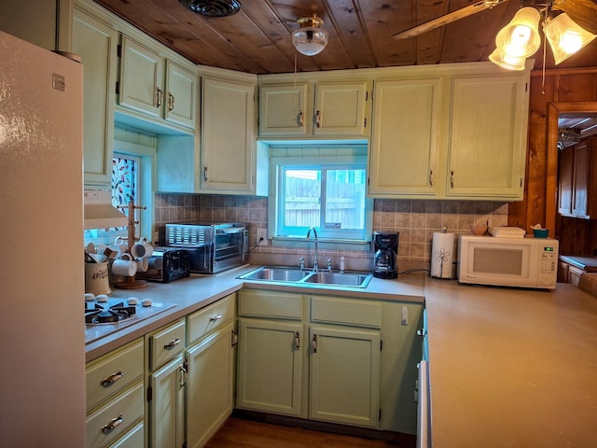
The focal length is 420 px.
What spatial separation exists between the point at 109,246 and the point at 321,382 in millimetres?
1398

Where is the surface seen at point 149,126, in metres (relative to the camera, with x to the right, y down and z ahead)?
(-0.86, -0.56, 2.39)

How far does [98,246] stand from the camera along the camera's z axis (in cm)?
220

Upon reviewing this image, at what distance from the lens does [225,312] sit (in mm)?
2330

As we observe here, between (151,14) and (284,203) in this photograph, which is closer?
(151,14)

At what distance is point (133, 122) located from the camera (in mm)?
2299

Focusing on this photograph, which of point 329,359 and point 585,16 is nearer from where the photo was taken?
point 585,16

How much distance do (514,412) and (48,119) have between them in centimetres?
134

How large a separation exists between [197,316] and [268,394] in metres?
0.79

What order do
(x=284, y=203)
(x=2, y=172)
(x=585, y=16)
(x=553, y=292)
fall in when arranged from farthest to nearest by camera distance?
1. (x=284, y=203)
2. (x=553, y=292)
3. (x=585, y=16)
4. (x=2, y=172)

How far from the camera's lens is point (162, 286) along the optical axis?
231cm

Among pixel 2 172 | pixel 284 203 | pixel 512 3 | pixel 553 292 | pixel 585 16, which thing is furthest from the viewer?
pixel 284 203

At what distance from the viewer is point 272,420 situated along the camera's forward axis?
255 cm

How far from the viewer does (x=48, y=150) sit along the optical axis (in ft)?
3.32

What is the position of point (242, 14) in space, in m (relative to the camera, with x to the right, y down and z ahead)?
(-0.26, -0.95, 1.89)

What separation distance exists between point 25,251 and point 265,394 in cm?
186

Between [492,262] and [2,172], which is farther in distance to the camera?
[492,262]

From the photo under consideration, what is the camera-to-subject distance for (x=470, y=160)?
2484 millimetres

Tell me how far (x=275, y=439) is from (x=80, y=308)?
65.9 inches

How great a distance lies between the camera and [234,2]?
176 centimetres

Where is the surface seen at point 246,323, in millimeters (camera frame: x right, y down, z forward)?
(-308, 591, 2477)

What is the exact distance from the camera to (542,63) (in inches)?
97.2

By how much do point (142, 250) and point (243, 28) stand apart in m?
1.25
